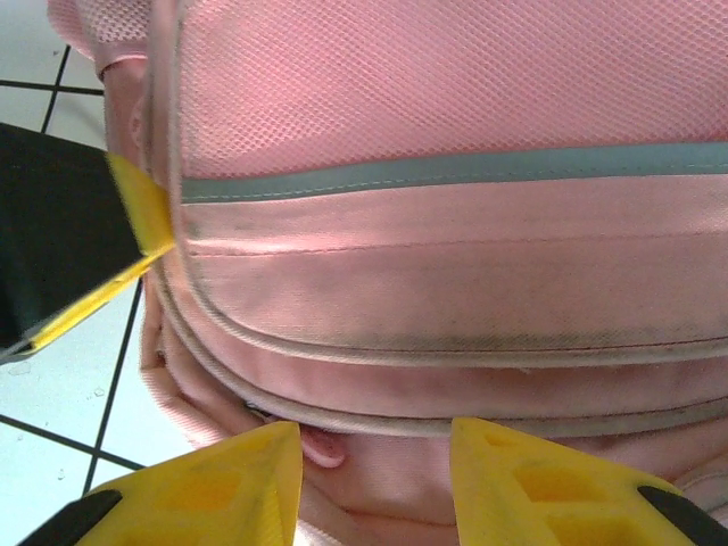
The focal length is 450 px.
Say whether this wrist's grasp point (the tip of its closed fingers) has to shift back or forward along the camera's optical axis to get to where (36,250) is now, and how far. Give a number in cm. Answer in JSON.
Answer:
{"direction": "forward", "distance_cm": 2.2}

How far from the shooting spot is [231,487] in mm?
69

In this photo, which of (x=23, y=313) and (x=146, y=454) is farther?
(x=146, y=454)

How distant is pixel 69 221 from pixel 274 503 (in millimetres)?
100

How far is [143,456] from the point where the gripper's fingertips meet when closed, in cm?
18.9

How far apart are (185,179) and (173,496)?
0.109 m

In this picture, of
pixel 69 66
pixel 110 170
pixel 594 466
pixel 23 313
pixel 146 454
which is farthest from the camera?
pixel 69 66

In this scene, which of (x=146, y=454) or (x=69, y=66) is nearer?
(x=146, y=454)

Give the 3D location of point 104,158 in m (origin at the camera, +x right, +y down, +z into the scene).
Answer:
(-0.080, -0.037, 0.138)

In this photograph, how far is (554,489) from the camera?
0.236 ft

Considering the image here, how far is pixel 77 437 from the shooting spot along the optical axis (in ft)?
0.792

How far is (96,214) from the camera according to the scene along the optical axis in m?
0.131

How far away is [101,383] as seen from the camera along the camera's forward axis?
24.3 centimetres

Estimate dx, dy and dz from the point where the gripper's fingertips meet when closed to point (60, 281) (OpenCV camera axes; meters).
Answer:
(-0.082, -0.033, 0.025)

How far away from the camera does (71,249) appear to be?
122mm

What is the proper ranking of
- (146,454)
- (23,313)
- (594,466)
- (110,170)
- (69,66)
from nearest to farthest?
(594,466)
(23,313)
(110,170)
(146,454)
(69,66)

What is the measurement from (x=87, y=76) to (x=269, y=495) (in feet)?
1.000

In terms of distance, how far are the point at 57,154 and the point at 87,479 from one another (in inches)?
7.46

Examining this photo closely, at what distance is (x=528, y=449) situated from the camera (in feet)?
0.243

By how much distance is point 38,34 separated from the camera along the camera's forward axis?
291 mm

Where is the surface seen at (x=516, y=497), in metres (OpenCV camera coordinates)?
(0.021, 0.030, 0.061)

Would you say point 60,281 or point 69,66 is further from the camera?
point 69,66

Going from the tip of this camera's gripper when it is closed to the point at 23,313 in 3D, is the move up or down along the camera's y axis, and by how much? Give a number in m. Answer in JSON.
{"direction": "up", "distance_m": 0.025}

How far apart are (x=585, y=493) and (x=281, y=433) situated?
0.051 m

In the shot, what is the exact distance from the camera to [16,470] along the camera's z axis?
0.812ft

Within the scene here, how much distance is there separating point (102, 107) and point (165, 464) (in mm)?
270

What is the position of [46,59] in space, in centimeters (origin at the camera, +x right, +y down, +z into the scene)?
(-20.5, -14.0, 28.7)
